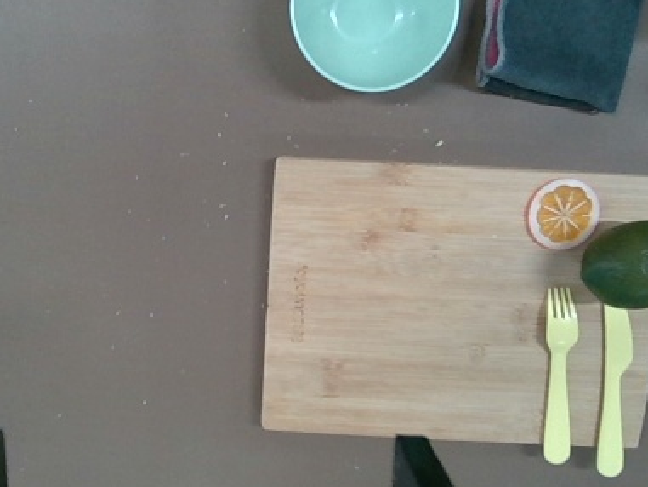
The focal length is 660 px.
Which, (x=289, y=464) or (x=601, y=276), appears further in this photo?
(x=289, y=464)

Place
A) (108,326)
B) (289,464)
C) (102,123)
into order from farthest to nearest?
(289,464)
(108,326)
(102,123)

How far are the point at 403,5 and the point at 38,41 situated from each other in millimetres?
289

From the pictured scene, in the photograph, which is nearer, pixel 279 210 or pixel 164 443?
pixel 279 210

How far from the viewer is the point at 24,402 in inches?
22.56

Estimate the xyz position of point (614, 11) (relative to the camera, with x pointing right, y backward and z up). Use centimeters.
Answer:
(21.7, -51.2, 17.6)

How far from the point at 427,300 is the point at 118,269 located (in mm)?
261

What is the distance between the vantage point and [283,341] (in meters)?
0.560

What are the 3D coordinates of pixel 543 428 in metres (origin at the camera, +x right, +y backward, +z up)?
(0.186, -0.596, -0.158)

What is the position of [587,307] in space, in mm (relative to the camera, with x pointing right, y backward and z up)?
(215, -571, -52)

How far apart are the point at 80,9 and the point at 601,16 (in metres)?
0.401

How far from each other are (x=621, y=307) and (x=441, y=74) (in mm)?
225

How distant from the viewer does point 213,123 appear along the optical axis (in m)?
0.526

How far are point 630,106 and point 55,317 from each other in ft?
1.668

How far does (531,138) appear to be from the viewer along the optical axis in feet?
1.799

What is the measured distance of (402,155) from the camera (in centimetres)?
54.3

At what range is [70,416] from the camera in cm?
57.9

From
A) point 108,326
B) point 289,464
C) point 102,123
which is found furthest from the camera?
point 289,464

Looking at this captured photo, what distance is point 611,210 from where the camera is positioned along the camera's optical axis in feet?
1.809

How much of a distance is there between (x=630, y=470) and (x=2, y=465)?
0.613 metres

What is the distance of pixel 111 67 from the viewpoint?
50.8 cm

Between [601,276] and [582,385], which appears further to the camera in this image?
[582,385]

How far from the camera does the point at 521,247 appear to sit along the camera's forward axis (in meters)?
0.554
